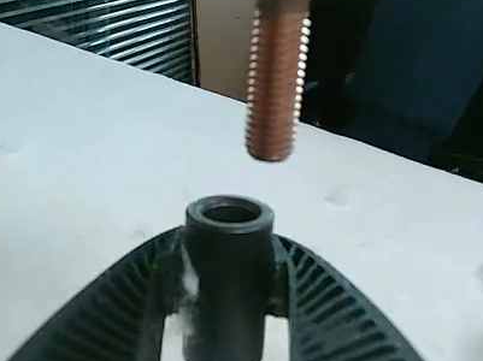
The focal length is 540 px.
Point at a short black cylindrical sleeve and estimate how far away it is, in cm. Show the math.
Pixel: (229, 306)
Edge pixels: (186, 286), (270, 285)
Size in pixels = sqrt((270 - 186)**2 + (286 - 285)**2) = 84 px
Actual size ~ 1.9 cm
Distance = focal length * actual size / size in pixels = 540 * 1.9 / 84 = 12.2 cm
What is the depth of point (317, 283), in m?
0.114
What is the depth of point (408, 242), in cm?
37.2
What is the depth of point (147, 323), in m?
0.099
